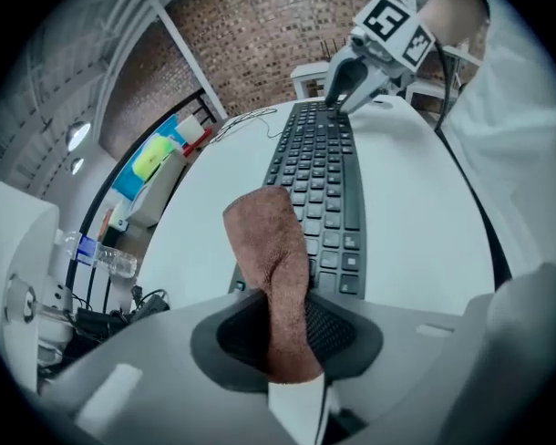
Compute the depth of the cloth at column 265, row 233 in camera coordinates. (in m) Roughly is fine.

0.11 m.

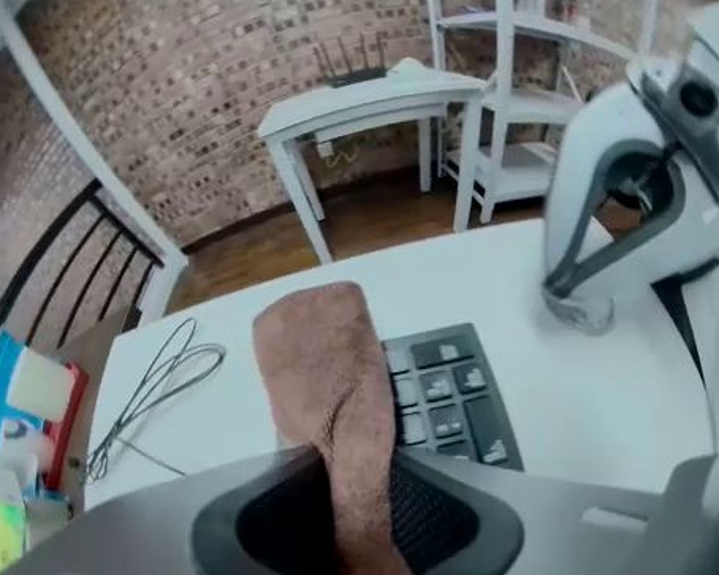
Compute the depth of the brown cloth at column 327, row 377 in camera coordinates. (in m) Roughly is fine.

0.10 m.

